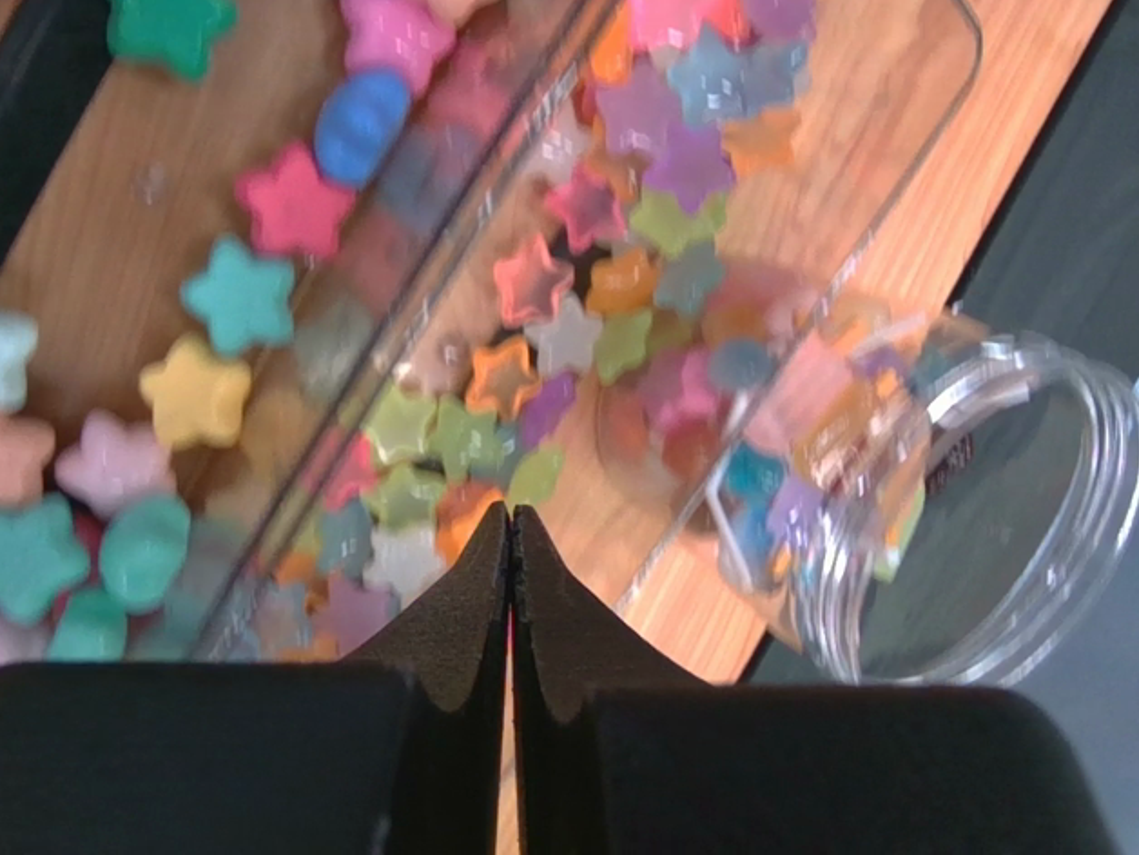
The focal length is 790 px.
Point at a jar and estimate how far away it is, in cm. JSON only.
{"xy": [978, 456], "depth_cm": 19.6}
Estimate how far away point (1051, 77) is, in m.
0.251
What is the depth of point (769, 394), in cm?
18.6
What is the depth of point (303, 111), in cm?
16.5
